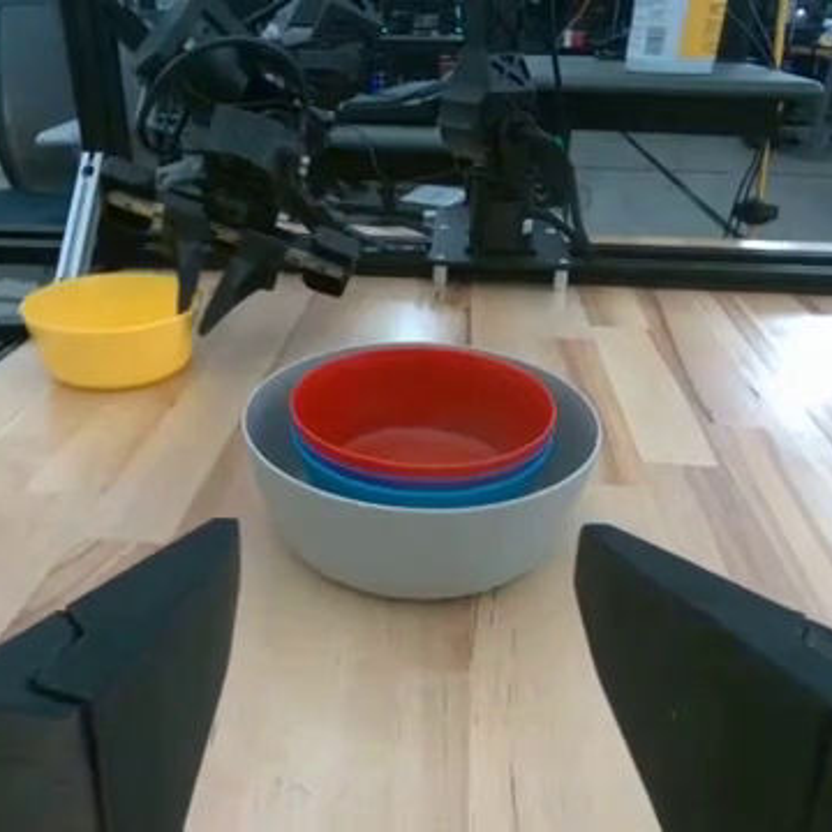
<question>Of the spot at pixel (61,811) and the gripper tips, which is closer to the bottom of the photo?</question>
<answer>The spot at pixel (61,811) is nearer the bottom of the photo than the gripper tips.</answer>
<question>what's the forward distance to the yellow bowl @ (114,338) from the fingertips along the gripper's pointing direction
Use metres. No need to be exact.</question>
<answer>Roughly 0.35 m.</answer>
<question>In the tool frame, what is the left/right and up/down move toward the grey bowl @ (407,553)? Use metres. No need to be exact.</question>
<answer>It's 0.01 m right and 0.09 m down in the gripper's frame.</answer>
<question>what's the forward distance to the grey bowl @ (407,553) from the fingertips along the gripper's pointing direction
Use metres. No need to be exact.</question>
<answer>Roughly 0.15 m.</answer>
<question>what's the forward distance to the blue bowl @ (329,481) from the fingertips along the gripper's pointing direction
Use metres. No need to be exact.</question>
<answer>Roughly 0.18 m.</answer>
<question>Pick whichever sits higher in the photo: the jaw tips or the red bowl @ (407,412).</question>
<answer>The red bowl @ (407,412) is higher in the photo.</answer>
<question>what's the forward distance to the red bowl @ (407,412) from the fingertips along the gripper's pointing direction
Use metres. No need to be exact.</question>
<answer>Roughly 0.27 m.</answer>
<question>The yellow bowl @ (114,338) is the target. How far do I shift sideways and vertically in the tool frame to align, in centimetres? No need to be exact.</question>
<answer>Go 16 cm left and 6 cm down.</answer>
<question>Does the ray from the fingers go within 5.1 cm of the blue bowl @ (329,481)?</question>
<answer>no</answer>
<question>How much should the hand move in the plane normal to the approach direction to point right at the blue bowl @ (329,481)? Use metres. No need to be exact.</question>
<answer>The alignment correction needed for the blue bowl @ (329,481) in the end effector's frame is 0.02 m left and 0.07 m down.</answer>
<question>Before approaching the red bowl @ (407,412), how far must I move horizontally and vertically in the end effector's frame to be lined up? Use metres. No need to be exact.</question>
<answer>The alignment correction needed for the red bowl @ (407,412) in the tool frame is 0.02 m right and 0.08 m down.</answer>
